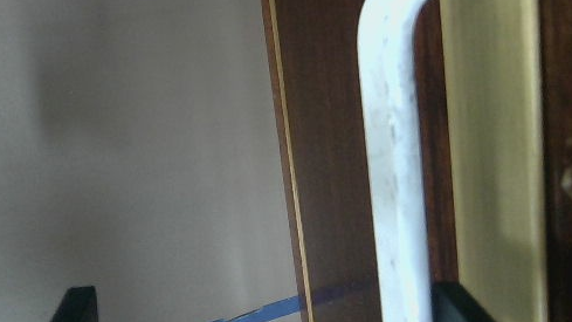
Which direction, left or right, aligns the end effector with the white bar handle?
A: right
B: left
A
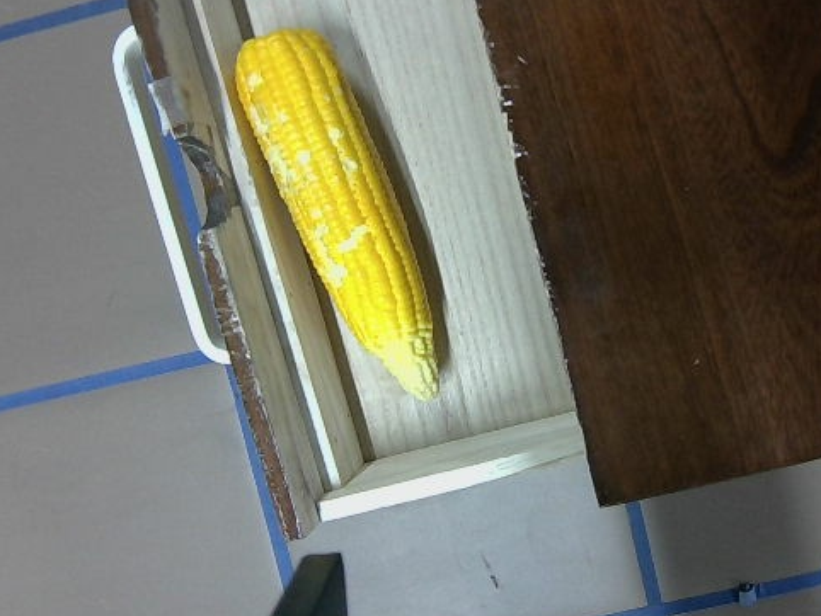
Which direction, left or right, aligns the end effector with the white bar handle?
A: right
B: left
B
